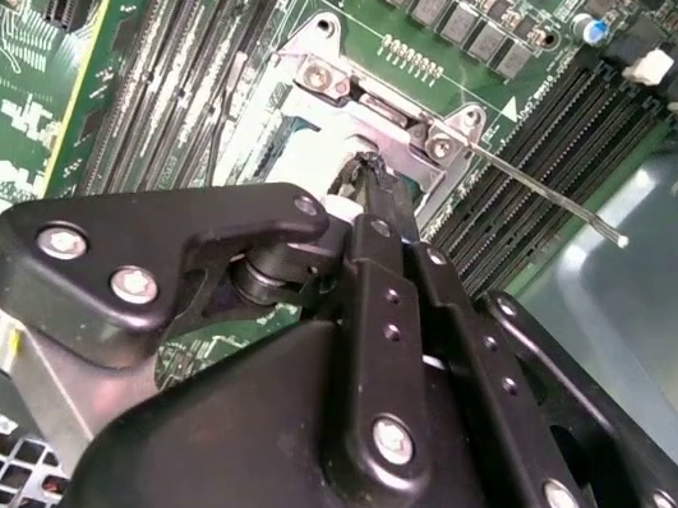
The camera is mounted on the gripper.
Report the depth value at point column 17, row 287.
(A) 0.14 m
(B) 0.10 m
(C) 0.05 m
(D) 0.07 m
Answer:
(D) 0.07 m
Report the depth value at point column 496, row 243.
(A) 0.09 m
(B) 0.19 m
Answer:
(B) 0.19 m
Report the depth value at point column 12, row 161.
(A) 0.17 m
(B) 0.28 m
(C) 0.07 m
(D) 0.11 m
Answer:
(A) 0.17 m
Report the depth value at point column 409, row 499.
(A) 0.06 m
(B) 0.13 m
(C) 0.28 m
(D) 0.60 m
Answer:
(A) 0.06 m
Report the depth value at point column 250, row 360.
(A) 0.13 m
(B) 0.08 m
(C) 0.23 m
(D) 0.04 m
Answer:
(B) 0.08 m
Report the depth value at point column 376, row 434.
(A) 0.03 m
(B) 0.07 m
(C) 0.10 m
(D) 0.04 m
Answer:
(B) 0.07 m
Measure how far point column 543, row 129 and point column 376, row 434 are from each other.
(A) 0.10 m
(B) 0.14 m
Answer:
(B) 0.14 m
